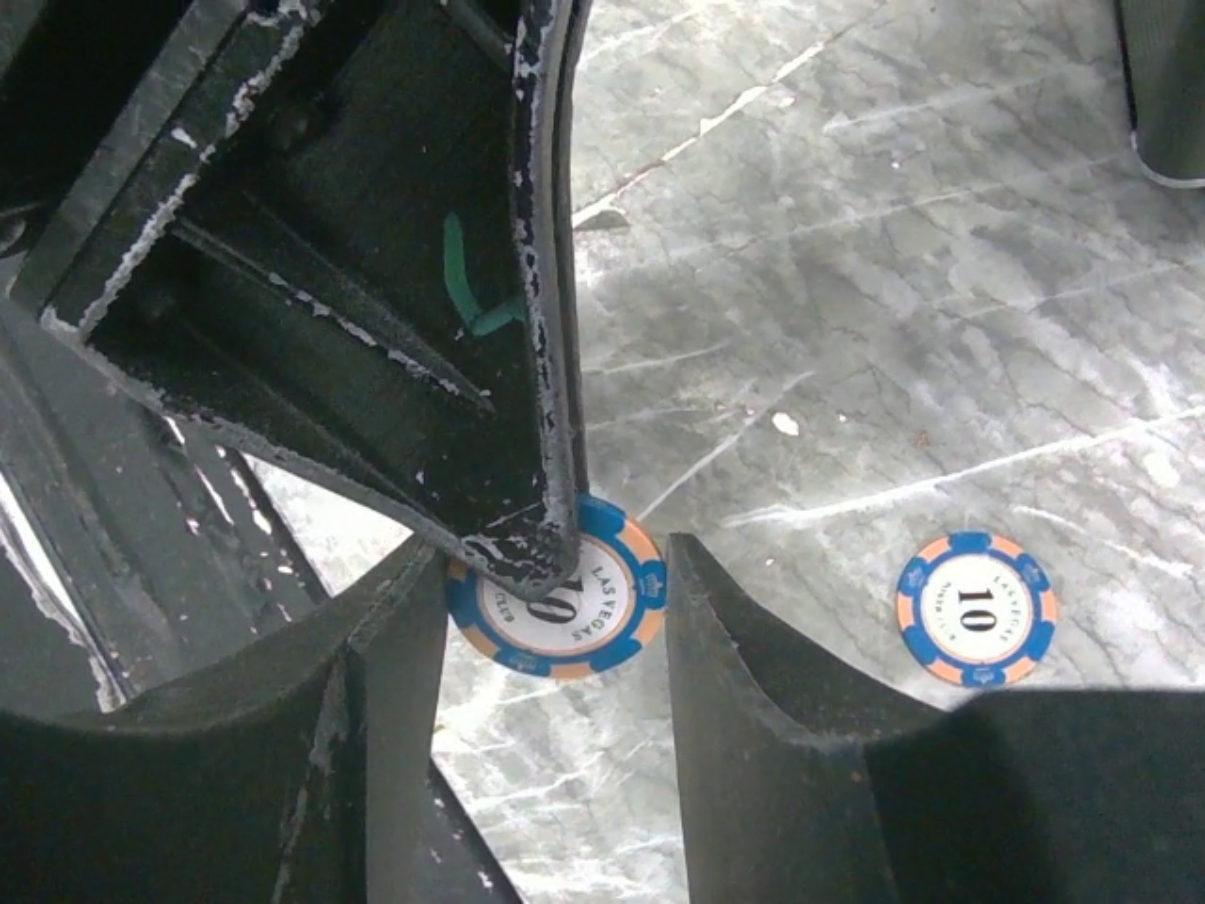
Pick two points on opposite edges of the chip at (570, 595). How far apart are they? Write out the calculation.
Actual span: about 3.8 cm
Edges: (474, 644), (657, 552)
Apparent span = sqrt((657 - 474)^2 + (644 - 552)^2) = 205 px
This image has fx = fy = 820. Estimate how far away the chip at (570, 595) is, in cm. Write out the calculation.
Distance = focal length * actual span / apparent span = 820 * 3.8 / 205 = 15.2 cm
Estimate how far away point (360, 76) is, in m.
0.100
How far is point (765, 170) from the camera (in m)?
0.238
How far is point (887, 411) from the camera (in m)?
0.225
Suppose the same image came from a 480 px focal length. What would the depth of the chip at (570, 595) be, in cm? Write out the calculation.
Distance = focal length * actual span / apparent span = 480 * 3.8 / 205 = 8.9 cm
